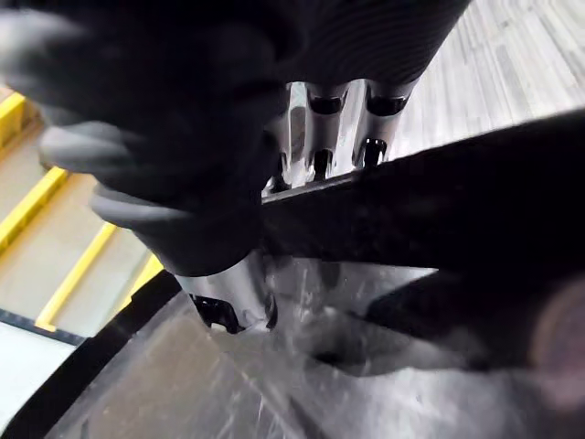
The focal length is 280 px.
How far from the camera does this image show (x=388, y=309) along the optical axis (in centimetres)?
12.2

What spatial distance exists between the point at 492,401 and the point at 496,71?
3.545 ft

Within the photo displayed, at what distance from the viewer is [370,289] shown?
0.384 ft

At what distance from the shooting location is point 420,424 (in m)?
0.085

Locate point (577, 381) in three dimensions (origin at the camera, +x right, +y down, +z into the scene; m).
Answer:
(0.064, 0.034, 0.059)

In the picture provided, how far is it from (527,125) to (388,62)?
3.6 cm

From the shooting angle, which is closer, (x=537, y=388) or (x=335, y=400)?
(x=537, y=388)

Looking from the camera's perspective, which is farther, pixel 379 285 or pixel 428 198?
pixel 379 285

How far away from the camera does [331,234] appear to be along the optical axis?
4.60 inches

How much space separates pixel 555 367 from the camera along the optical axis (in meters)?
0.063

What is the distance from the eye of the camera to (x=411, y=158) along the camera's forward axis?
78 mm

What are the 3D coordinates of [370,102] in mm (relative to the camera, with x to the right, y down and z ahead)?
(30, -44, 98)

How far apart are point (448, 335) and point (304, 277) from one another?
6.3cm

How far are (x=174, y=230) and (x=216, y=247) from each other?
0.035 feet

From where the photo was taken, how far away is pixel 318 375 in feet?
0.343

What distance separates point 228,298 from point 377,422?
64mm

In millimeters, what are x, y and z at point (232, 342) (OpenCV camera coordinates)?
(-27, 58, 142)

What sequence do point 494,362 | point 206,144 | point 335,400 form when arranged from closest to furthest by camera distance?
1. point 206,144
2. point 494,362
3. point 335,400

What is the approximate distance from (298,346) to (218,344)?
53mm

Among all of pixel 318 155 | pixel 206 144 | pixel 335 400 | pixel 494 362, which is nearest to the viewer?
pixel 206 144

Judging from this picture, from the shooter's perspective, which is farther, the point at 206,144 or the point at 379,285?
the point at 379,285

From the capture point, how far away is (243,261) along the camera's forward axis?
7.0 cm

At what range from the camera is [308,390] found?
0.335 ft
